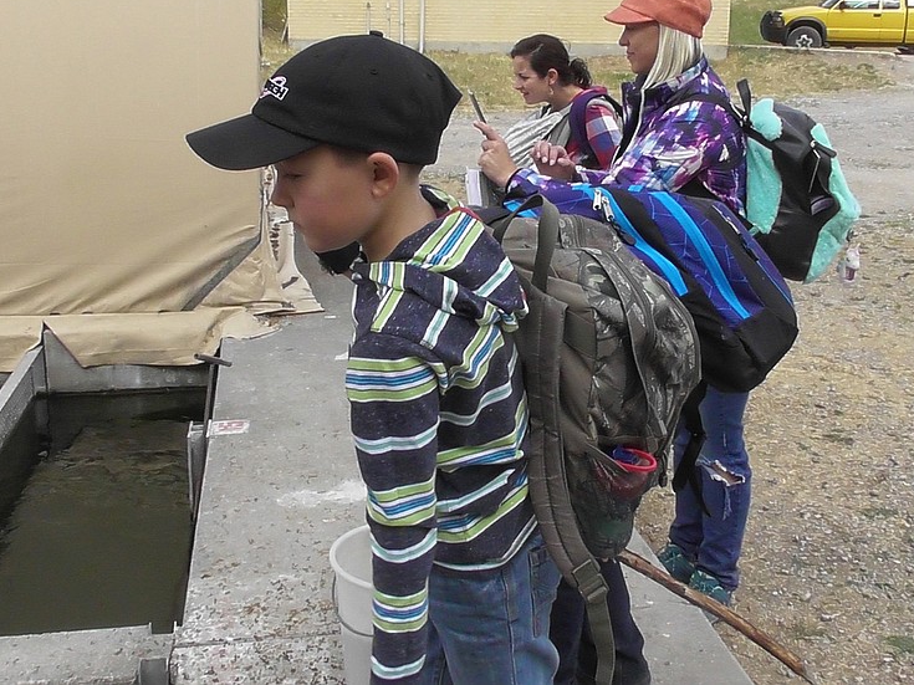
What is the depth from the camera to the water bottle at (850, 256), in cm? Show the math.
Edges: (857, 234), (842, 280)
Real span parallel to the image plane: about 15.7 cm
Span in pixels = sqrt((857 - 842)^2 + (280 - 234)^2) = 48 px
Focal length: about 1030 px
Distance from the camera = focal length * real span / span in pixels = 1030 * 15.7 / 48 = 336.9 cm
